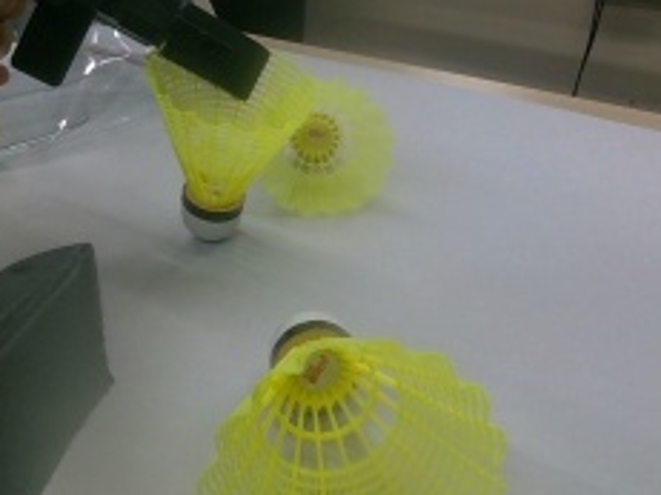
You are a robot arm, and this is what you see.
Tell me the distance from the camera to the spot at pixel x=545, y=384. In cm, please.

about 20.2 cm

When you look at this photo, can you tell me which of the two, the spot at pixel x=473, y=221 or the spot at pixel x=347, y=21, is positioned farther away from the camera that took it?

the spot at pixel x=347, y=21

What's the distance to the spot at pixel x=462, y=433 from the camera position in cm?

about 15.1 cm

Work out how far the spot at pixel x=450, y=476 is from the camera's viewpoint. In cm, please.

about 15.5 cm

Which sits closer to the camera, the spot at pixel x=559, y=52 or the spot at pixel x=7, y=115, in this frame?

the spot at pixel x=7, y=115

